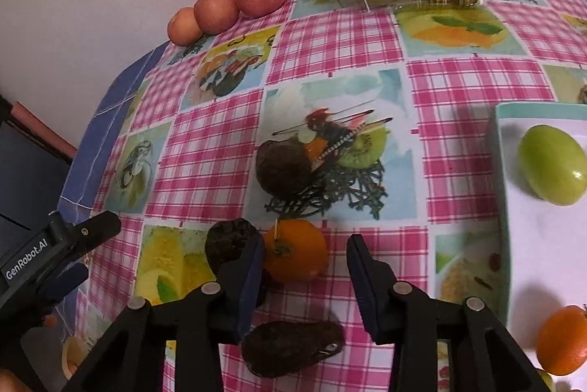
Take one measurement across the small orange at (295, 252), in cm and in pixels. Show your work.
Real span ≈ 3.2 cm
Edge pixels: (294, 219), (297, 281)
Span in pixels = sqrt((297 - 294)^2 + (281 - 219)^2) = 62 px
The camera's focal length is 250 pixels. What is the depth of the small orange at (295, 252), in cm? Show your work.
Distance = focal length * real span / span in pixels = 250 * 3.2 / 62 = 12.9 cm
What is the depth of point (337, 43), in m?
0.207
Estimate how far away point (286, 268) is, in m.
0.118
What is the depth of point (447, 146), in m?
0.138
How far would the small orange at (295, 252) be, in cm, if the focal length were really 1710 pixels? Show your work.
Distance = focal length * real span / span in pixels = 1710 * 3.2 / 62 = 88.3 cm
